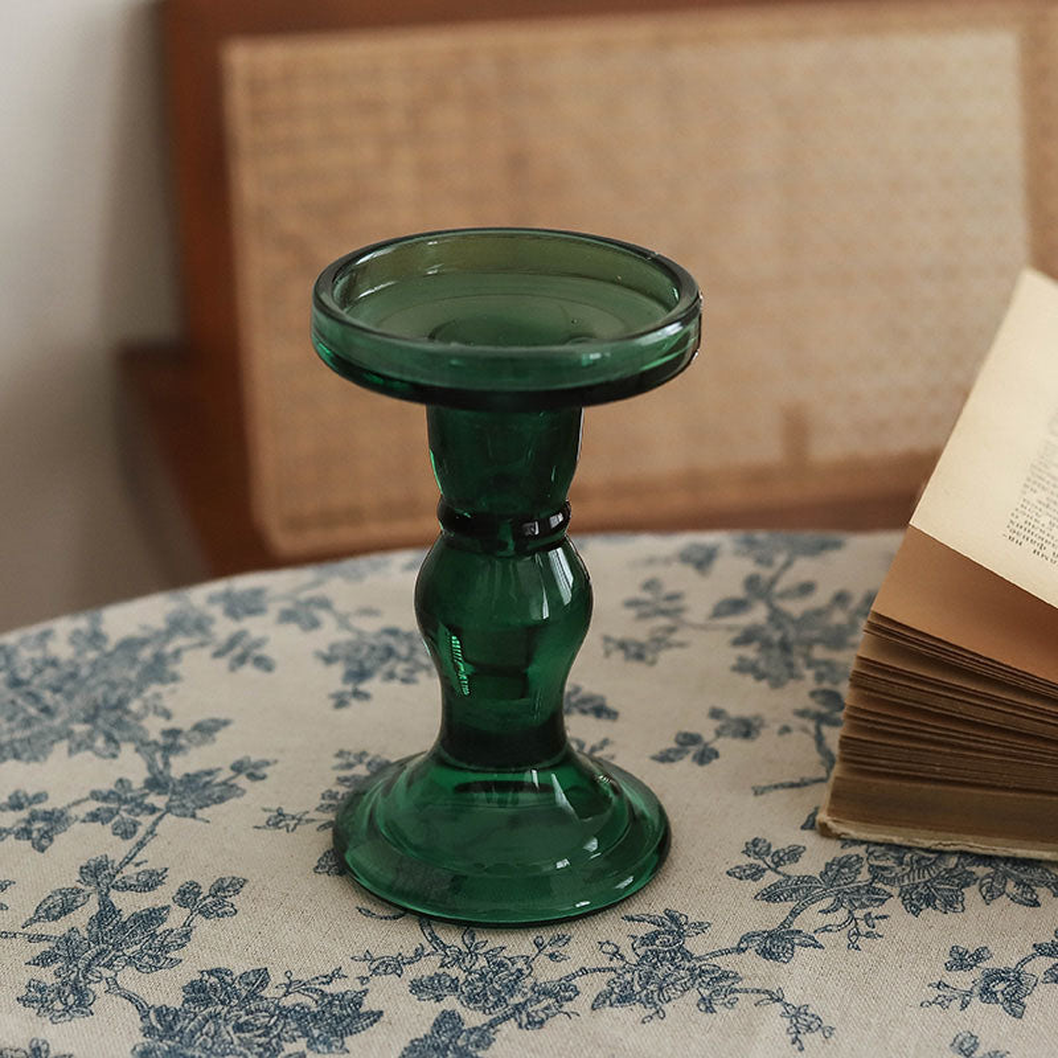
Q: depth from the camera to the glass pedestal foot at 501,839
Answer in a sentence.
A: The camera sees the glass pedestal foot at 501,839 at a depth of 51.7 centimeters.
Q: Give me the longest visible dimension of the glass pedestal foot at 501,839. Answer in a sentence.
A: A ruler laid along the glass pedestal foot at 501,839 would read about 7.3 centimeters.
